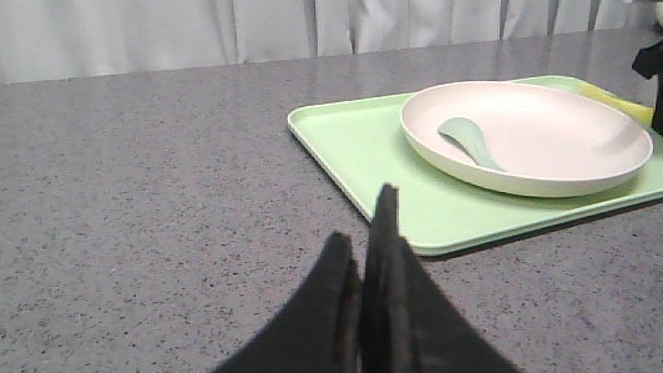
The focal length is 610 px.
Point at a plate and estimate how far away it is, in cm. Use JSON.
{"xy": [560, 142], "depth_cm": 58.6}
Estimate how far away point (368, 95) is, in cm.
70.7
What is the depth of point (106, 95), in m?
0.668
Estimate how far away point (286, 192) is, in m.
0.491
